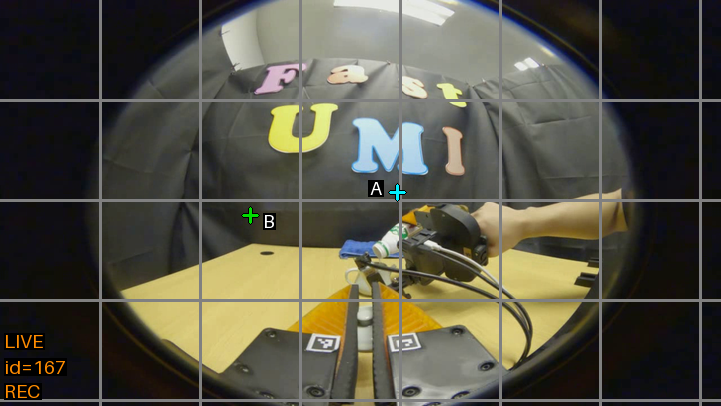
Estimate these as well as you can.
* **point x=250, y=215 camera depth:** 72.5 centimeters
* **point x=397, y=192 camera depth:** 81.4 centimeters
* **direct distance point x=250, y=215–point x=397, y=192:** 70.0 centimeters
